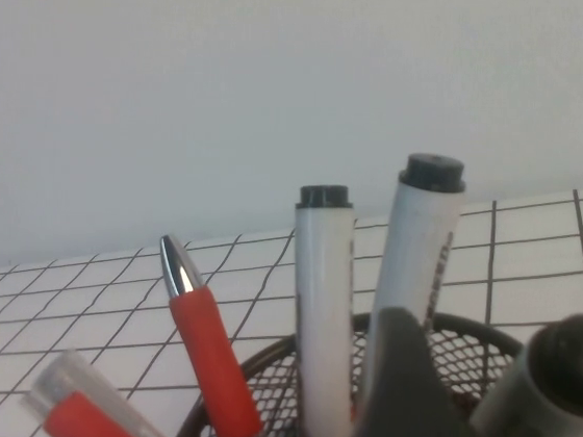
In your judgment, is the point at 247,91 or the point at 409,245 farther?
the point at 247,91

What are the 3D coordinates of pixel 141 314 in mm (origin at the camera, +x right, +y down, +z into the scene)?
(-104, 66, 431)

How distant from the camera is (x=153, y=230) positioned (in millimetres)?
524

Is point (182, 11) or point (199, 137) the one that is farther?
point (199, 137)

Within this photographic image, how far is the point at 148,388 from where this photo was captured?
1.160ft

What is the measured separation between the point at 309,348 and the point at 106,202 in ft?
1.281

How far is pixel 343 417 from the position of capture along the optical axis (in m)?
0.166

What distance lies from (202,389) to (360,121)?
1.005ft

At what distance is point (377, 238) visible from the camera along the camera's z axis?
44.3 centimetres

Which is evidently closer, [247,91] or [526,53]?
[526,53]

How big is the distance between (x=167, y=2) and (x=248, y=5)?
57mm

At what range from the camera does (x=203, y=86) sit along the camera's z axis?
447mm

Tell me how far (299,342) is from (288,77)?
287 mm

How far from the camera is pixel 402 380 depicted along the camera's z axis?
0.087 metres

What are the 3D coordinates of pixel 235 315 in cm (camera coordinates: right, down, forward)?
(-3.5, 6.2, 39.8)

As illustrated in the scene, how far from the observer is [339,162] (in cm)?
45.2

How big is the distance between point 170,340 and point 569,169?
27.8cm

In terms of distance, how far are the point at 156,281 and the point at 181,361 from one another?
118 mm

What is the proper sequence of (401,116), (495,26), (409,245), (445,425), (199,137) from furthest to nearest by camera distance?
(199,137), (401,116), (495,26), (409,245), (445,425)

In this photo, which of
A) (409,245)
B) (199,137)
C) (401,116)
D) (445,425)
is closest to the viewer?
(445,425)

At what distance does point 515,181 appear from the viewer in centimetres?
42.7

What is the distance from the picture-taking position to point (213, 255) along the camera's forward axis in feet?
1.580

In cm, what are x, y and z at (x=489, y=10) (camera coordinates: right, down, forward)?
(11.6, -12.2, 37.7)
